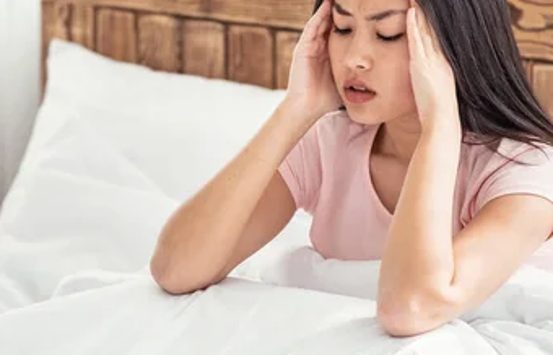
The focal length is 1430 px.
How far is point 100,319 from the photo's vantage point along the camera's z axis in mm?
1750

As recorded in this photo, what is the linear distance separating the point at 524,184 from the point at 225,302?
1.27 ft

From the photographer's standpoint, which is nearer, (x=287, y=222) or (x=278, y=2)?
(x=287, y=222)

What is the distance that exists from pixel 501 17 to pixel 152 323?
57cm

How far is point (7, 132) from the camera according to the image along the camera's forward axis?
3.00 metres

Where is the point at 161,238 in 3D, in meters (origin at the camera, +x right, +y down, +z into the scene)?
(-0.15, 0.08, 1.86)

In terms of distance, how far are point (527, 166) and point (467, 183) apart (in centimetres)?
10

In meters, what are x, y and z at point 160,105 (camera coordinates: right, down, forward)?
(-0.20, -0.13, 2.48)

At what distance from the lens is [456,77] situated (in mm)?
1747

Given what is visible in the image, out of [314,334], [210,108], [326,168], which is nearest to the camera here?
[314,334]

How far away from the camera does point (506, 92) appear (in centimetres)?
178

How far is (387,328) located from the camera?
1.59 meters

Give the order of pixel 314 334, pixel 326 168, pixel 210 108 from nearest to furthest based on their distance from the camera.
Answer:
pixel 314 334
pixel 326 168
pixel 210 108

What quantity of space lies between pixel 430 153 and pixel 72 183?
0.95 meters

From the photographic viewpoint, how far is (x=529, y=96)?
180cm

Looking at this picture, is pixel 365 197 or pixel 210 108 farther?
pixel 210 108

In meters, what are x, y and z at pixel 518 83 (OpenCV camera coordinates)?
(0.30, -0.12, 1.79)

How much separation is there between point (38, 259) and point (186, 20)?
541mm

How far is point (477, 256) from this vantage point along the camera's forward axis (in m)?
1.64

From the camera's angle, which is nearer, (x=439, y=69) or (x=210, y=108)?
(x=439, y=69)

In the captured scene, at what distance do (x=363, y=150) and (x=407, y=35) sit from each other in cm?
25

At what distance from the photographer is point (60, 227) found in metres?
2.43

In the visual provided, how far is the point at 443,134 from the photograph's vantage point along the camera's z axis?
5.56ft
